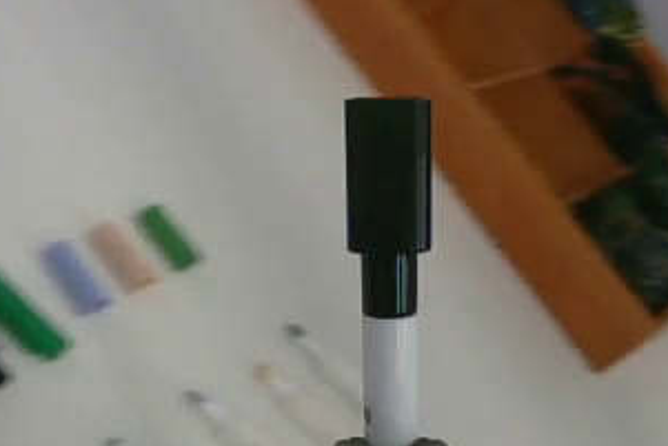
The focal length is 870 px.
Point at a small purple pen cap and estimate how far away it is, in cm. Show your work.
Location: (63, 258)
Endpoints: (51, 245), (98, 312)
Apparent size = √((98 - 51)² + (312 - 245)²) = 82 px
Real size ≈ 3.4 cm
Distance from the camera = focal length · real size / apparent size = 870 · 3.4 / 82 = 36.1 cm
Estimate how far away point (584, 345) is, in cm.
49.7
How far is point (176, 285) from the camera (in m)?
0.371
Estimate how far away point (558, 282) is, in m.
0.492
